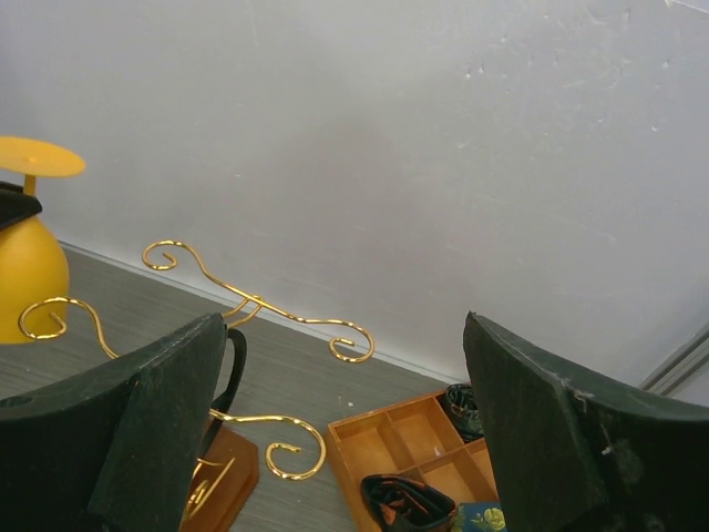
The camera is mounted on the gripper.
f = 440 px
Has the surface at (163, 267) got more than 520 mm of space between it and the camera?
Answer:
yep
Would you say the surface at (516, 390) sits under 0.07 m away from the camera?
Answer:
nope
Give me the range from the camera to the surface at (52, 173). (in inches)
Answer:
The range from the camera to the surface at (52, 173) is 13.6 in.
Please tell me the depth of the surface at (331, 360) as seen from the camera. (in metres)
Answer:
The z-distance from the camera to the surface at (331, 360) is 0.714 m.
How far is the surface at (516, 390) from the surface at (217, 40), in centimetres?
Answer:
The distance of the surface at (516, 390) from the surface at (217, 40) is about 56.7 cm.
